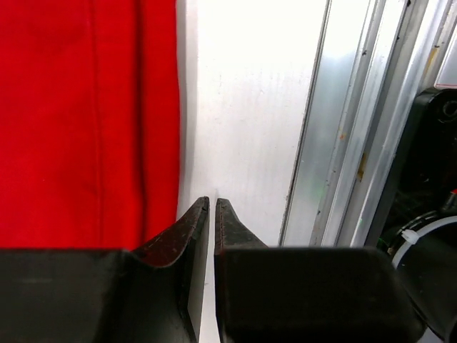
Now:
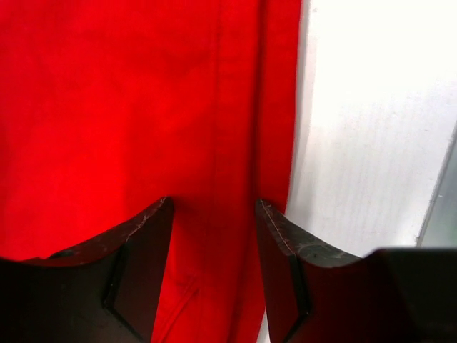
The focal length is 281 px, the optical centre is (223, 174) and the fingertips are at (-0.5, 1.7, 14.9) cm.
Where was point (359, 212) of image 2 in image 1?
[242, 180]
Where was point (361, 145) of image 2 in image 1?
[238, 120]
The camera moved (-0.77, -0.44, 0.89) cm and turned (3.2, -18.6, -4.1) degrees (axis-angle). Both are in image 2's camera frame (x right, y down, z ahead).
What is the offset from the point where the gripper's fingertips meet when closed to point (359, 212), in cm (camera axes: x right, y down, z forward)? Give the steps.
Match in image 1: (242, 180)
Lens distortion: small
Without the rotation = (242, 180) rotated by (-3.2, 18.6, 4.1) degrees = (338, 202)
Shift in x = 338 − 359 = -21 px
Pixels from centre = 338 − 223 = 115 px
Depth = (focal length × move right − pixels from centre × move ahead) ÷ shift = (281 × (-0.77) − 115 × 0.89) ÷ (-21) = (-216.37 − 102.35) ÷ (-21) = -318.72 ÷ (-21) = 15.2 cm
Right of the camera = (x − centre x) × depth ÷ focal length = (359 − 223) × 15.2 ÷ 281 = 7.4 cm
Down from the camera = (y − centre y) × depth ÷ focal length = (212 − 174) × 15.2 ÷ 281 = 2.1 cm
Offset = (right, down, depth) − fingertips = (7.4, 2.1, 15.2) − (-0.5, 1.7, 14.9) = (7.9, 0.4, 0.3) cm
Between the fingers? no
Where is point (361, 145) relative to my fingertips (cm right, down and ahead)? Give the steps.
Match in image 1: (238, 120)
Lens distortion: small
Without the rotation = (238, 120) rotated by (-3.2, 18.6, 4.1) degrees = (338, 137)
Shift in x = 338 − 361 = -23 px
Pixels from centre = 338 − 223 = 115 px
Depth = (focal length × move right − pixels from centre × move ahead) ÷ shift = (281 × (-0.77) − 115 × 0.89) ÷ (-23) = (-216.37 − 102.35) ÷ (-23) = -318.72 ÷ (-23) = 13.9 cm
Right of the camera = (x − centre x) × depth ÷ focal length = (361 − 223) × 13.9 ÷ 281 = 6.8 cm
Down from the camera = (y − centre y) × depth ÷ focal length = (145 − 174) × 13.9 ÷ 281 = -1.4 cm
Offset = (right, down, depth) − fingertips = (6.8, -1.4, 13.9) − (-0.5, 1.7, 14.9) = (7.3, -3.1, -1.0) cm
Between the fingers? no
